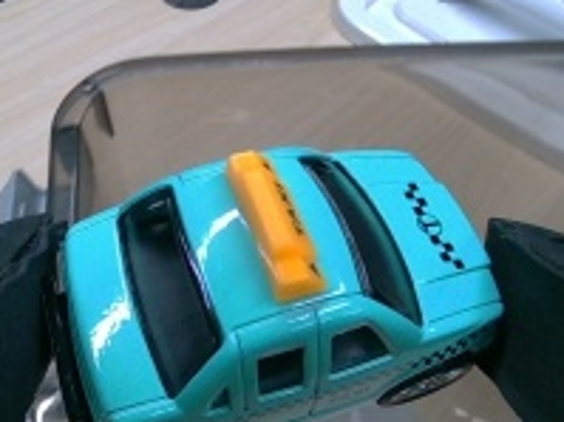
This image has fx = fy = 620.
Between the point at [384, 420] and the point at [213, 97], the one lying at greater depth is the point at [384, 420].
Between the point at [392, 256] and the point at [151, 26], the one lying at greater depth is the point at [151, 26].
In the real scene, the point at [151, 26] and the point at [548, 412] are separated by 413 mm, point to point.
